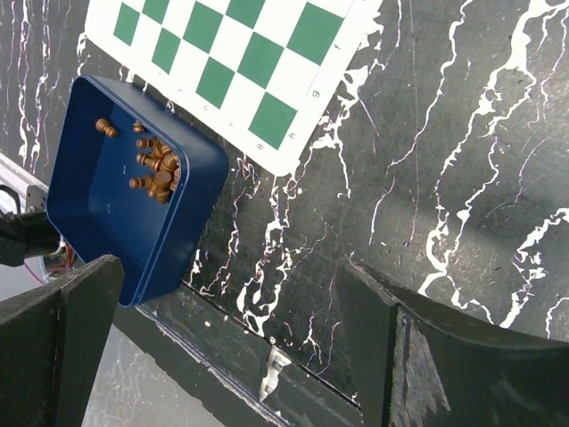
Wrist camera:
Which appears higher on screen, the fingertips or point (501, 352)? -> the fingertips
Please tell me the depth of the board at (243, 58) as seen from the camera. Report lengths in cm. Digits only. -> 33.8
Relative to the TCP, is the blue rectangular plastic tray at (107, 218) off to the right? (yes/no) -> no
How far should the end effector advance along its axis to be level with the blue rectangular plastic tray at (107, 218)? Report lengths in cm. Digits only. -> 23.3
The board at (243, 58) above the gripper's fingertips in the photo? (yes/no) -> yes
